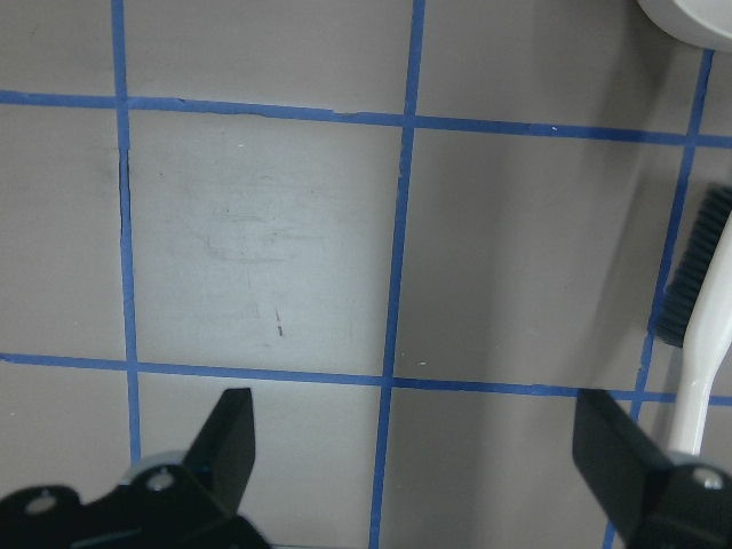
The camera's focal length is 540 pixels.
Are my fingertips within 20 in of the brush located at [694, 317]? Write 1 for yes and 0 for no. -> 1
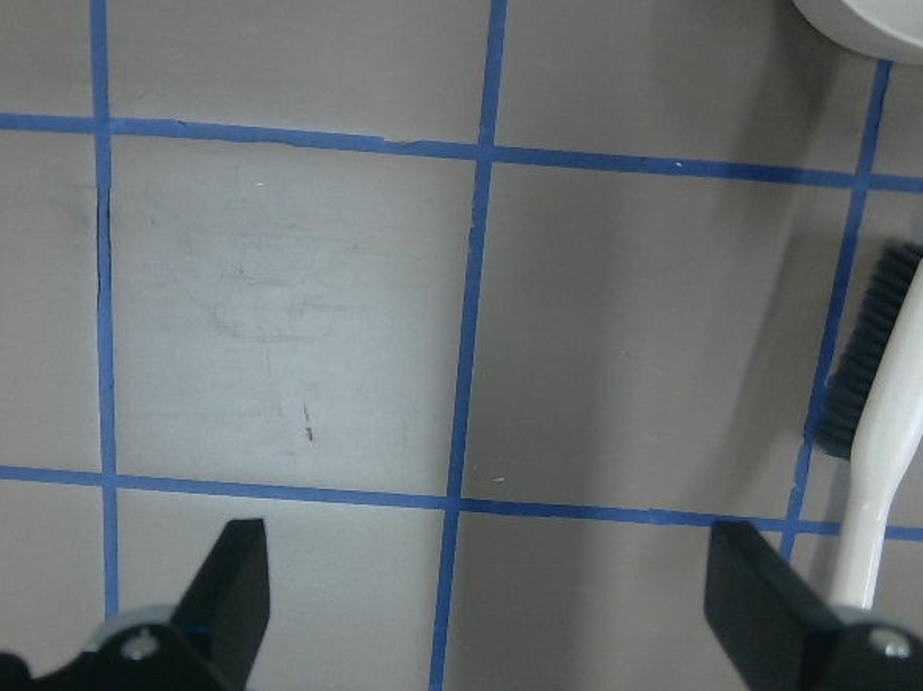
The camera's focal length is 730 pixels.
Are my fingertips within 8 in of the brush located at [868, 425]? Write 1 for yes and 0 for no. -> 0
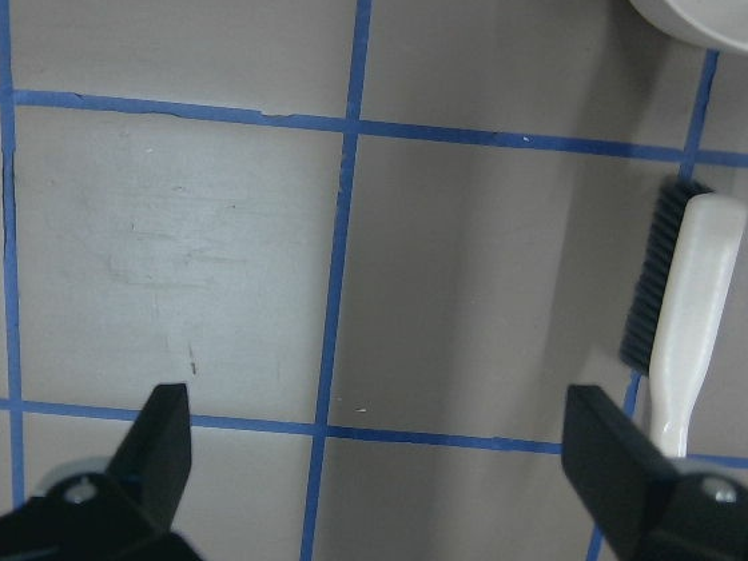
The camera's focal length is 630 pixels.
Are my fingertips within 25 in of the brush located at [699, 223]? Write 1 for yes and 0 for no. -> 1
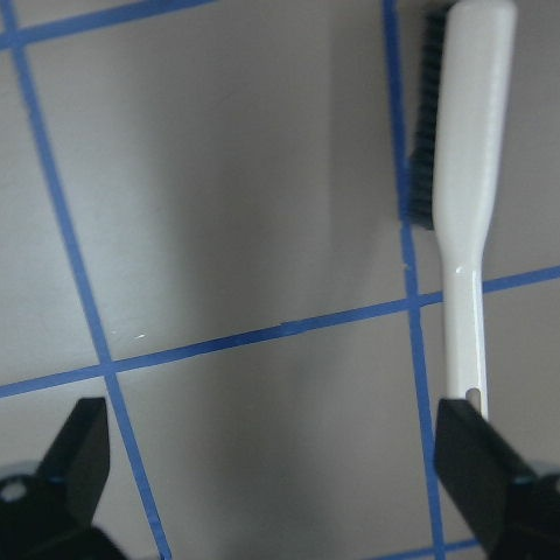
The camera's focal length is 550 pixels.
Are my fingertips within 18 in of the brush located at [468, 47]? Write 1 for yes and 0 for no. -> 1
